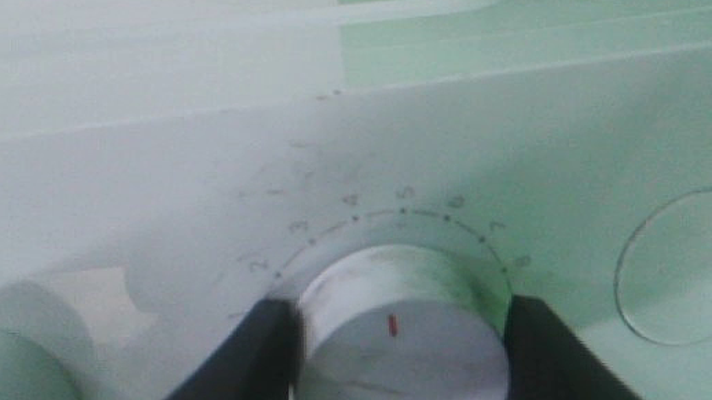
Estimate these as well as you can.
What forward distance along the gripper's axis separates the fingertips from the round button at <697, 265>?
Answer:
1.0 cm.
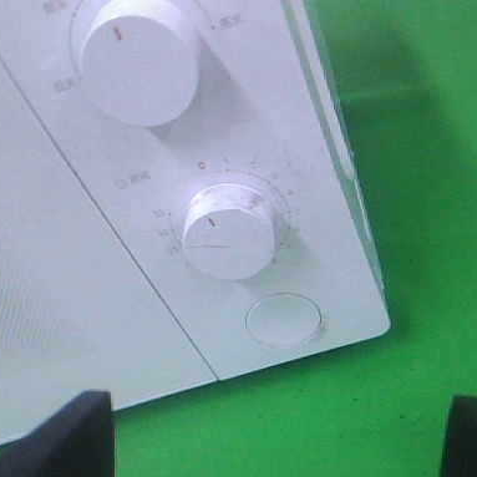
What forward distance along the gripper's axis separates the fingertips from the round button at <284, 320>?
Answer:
16.2 cm.
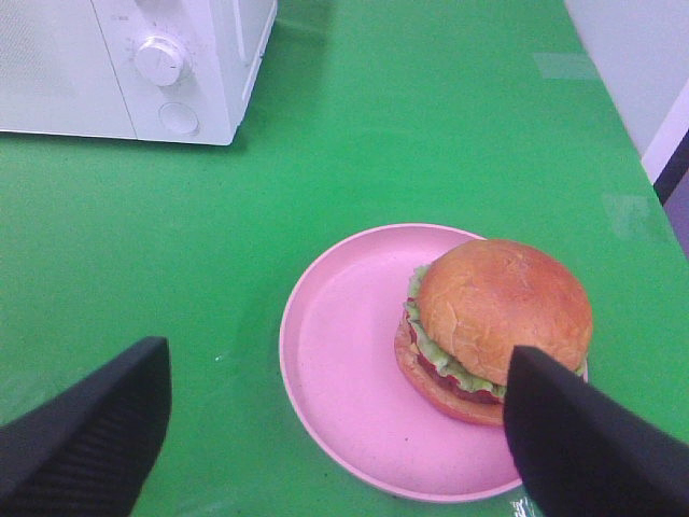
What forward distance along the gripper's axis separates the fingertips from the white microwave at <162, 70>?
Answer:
36.3 cm.
